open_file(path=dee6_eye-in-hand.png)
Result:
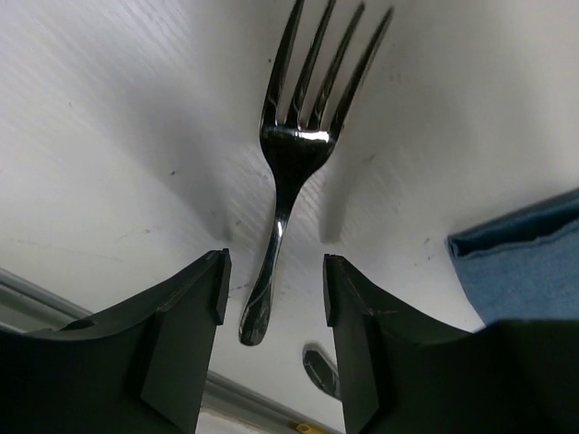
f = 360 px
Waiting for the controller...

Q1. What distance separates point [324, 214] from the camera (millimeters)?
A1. Roughly 140 millimetres

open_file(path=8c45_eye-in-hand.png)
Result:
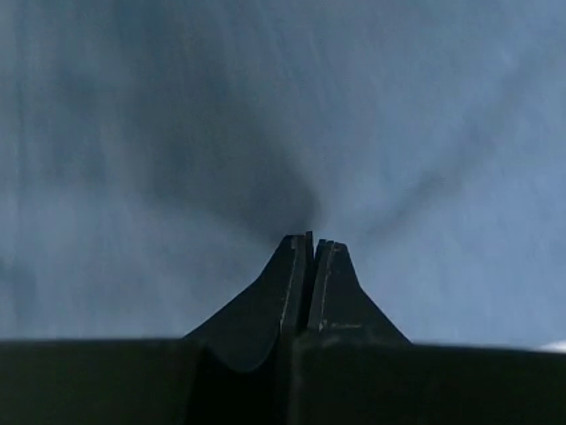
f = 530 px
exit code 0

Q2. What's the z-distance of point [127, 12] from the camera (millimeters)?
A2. Roughly 112 millimetres

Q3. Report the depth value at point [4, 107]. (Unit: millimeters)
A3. Roughly 117 millimetres

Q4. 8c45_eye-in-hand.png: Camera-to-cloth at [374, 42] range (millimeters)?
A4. Roughly 137 millimetres

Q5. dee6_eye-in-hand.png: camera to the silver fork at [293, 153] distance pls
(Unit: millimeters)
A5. Roughly 119 millimetres

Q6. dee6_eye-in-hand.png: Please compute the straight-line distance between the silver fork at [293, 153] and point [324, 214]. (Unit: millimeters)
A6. Roughly 31 millimetres

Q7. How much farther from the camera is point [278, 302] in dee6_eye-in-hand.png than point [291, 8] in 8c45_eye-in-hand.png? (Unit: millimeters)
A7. 60 millimetres

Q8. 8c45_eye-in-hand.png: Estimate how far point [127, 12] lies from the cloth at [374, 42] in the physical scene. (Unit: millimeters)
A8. Roughly 62 millimetres

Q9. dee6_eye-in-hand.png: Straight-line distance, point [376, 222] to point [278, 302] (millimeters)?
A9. Roughly 71 millimetres

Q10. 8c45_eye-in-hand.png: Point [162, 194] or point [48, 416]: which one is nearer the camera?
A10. Point [48, 416]

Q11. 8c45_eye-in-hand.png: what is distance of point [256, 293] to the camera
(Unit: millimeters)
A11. Roughly 104 millimetres

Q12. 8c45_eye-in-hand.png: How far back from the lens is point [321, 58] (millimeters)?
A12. Roughly 135 millimetres

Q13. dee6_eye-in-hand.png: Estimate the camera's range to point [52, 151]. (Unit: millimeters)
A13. Roughly 122 millimetres

